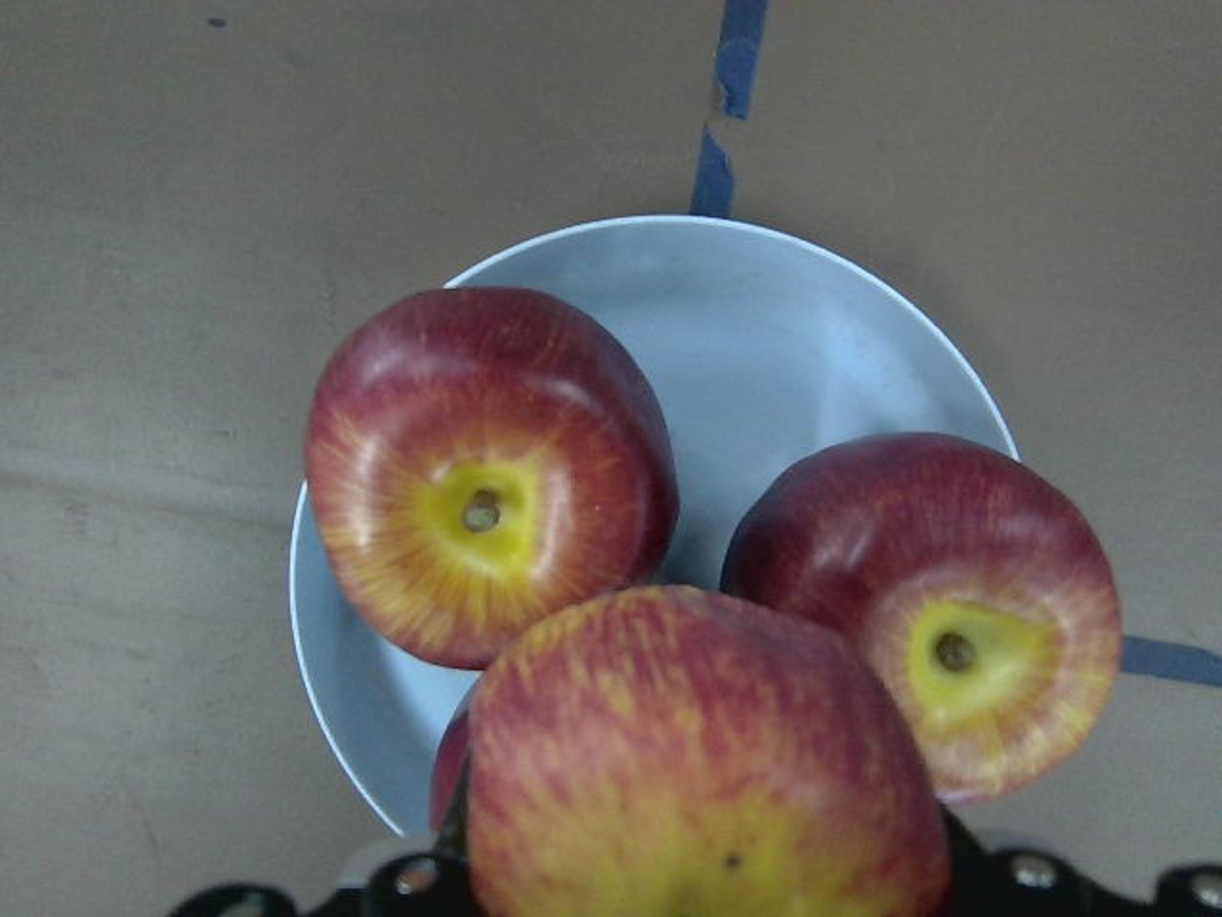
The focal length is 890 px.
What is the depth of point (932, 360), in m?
0.210
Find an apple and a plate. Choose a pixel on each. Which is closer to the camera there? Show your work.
Apple: pixel (489, 463), depth ≈ 16.0 cm
Plate: pixel (778, 352), depth ≈ 22.1 cm
Comparison: 16.0 < 22.1
Closer to the camera: apple
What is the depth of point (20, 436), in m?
0.233
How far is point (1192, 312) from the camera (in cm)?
22.6
